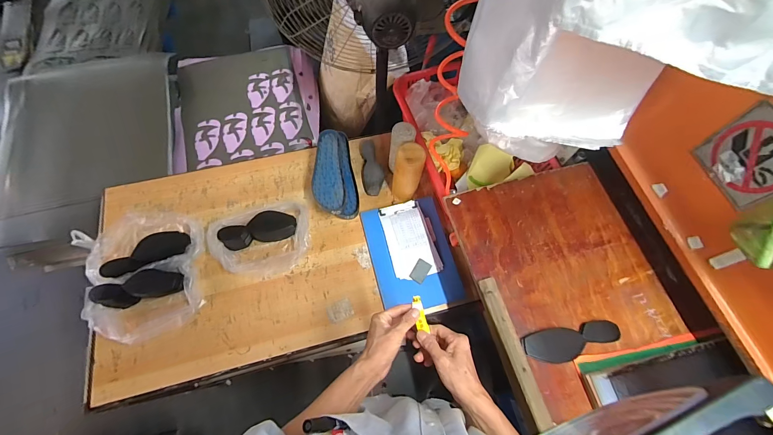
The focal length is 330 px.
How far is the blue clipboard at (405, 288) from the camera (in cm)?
93.4
